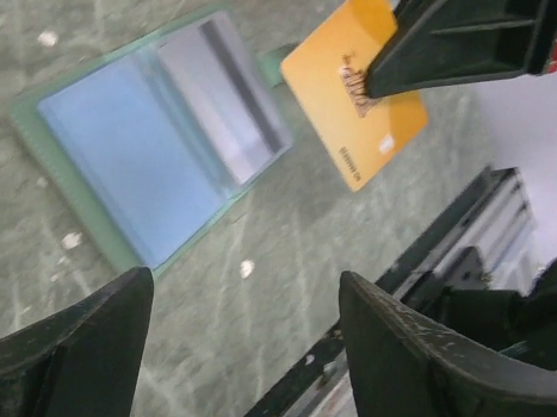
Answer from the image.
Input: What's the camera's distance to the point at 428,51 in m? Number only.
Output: 0.207
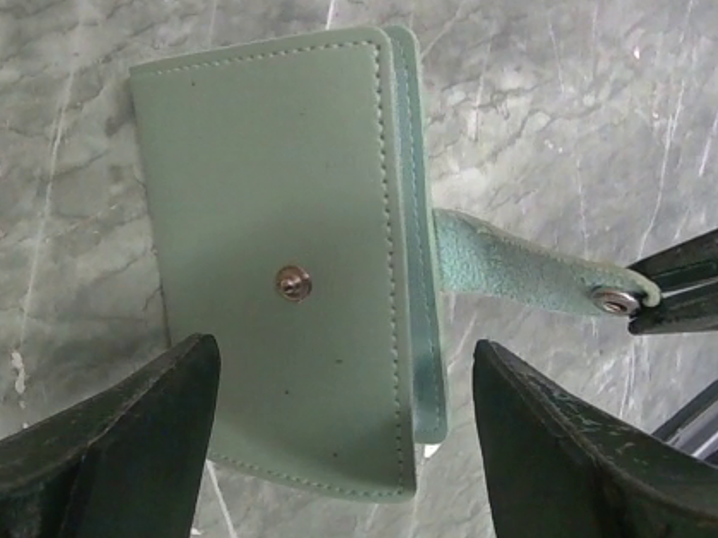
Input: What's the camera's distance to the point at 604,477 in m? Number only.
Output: 0.079
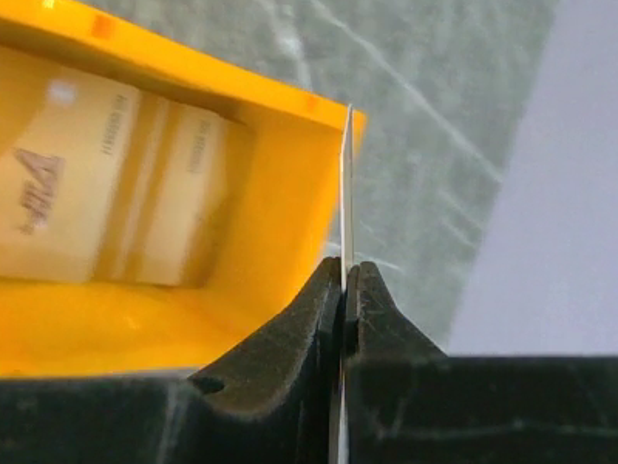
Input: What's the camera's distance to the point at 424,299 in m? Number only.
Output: 0.502
